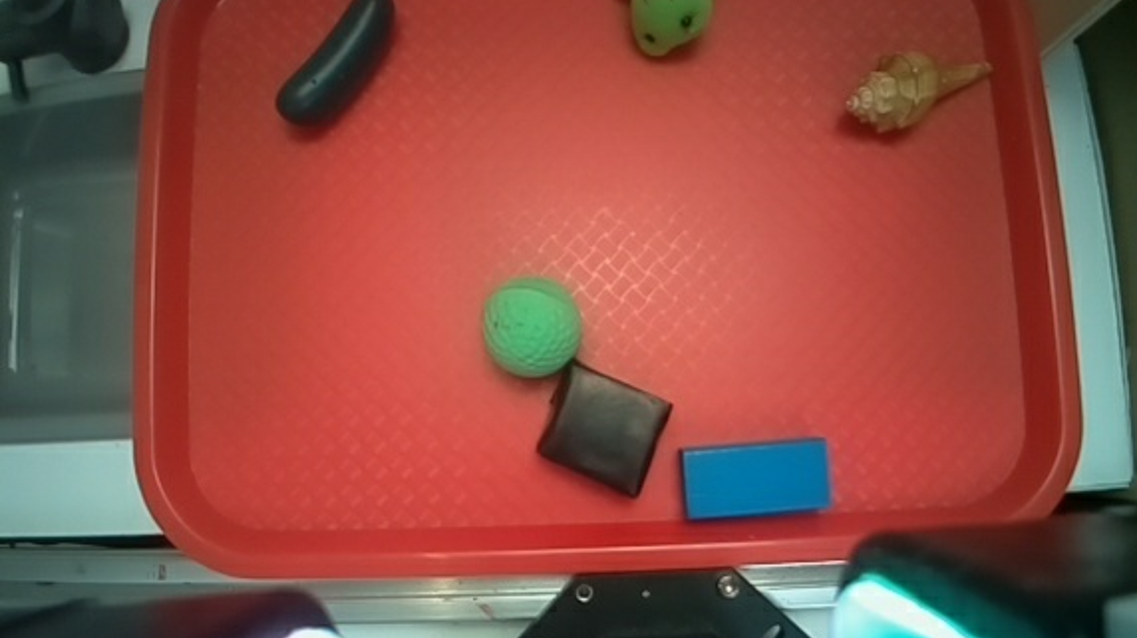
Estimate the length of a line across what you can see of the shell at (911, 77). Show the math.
Real size ≈ 2.7 cm
Edges: (896, 54), (931, 107)
Apparent size = √((931 − 896)² + (107 − 54)²) = 64 px
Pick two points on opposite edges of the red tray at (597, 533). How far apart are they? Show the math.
Real size ≈ 40.4 cm
Edges: (138, 245), (1064, 245)
Apparent size = 1064 − 138 = 926 px
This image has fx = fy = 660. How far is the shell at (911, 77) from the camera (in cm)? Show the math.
Distance = focal length × real size ÷ apparent size = 660 × 2.7 ÷ 64 = 27.8 cm
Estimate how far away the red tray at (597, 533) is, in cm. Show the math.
Distance = focal length × real size ÷ apparent size = 660 × 40.4 ÷ 926 = 28.8 cm
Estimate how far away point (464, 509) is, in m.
0.28
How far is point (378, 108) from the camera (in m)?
0.29
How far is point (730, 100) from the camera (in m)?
0.29
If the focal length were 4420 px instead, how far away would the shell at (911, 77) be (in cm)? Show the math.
Distance = focal length × real size ÷ apparent size = 4420 × 2.7 ÷ 64 = 186.5 cm
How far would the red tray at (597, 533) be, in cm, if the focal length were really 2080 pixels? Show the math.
Distance = focal length × real size ÷ apparent size = 2080 × 40.4 ÷ 926 = 90.7 cm
